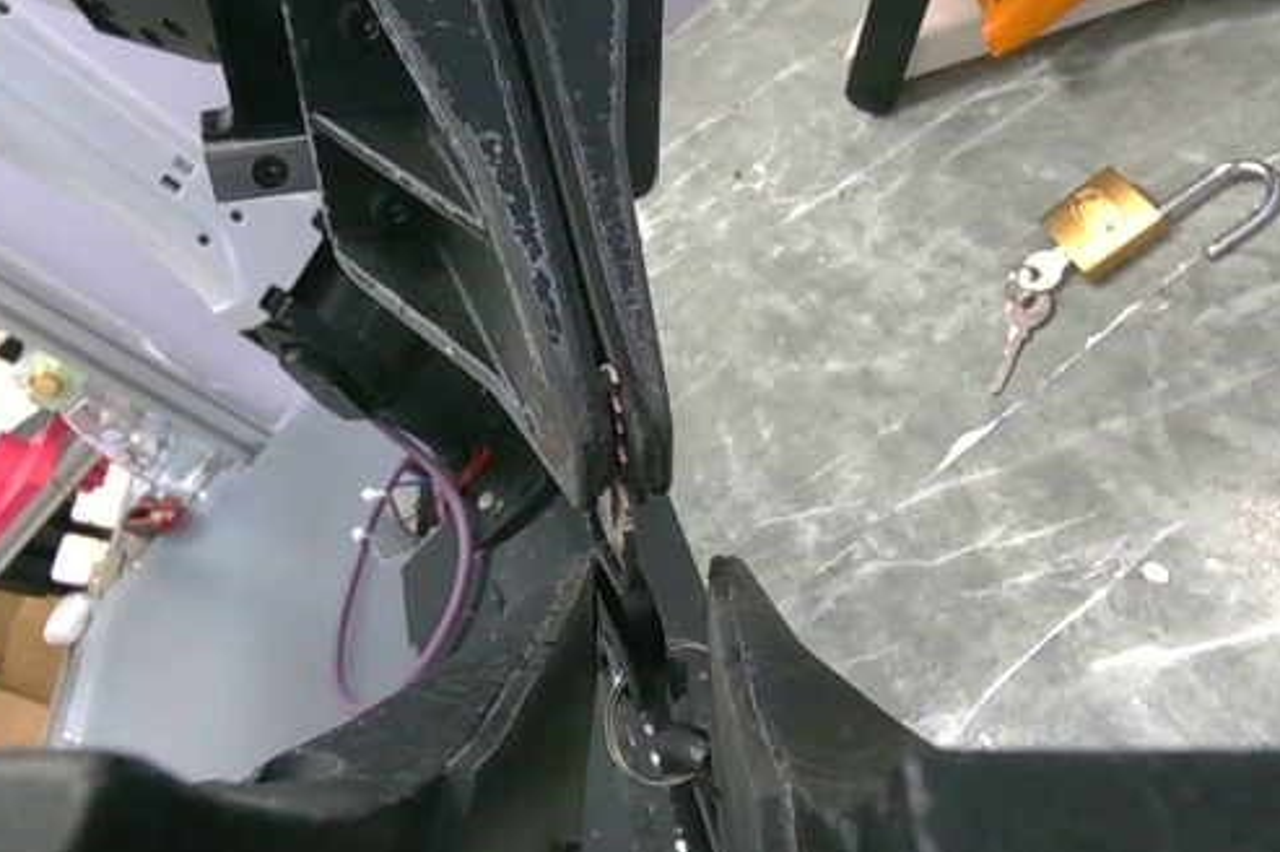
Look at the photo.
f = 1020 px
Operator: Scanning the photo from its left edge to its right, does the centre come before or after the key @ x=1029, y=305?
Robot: before
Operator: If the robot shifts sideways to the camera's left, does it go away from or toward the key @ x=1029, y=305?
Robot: away from
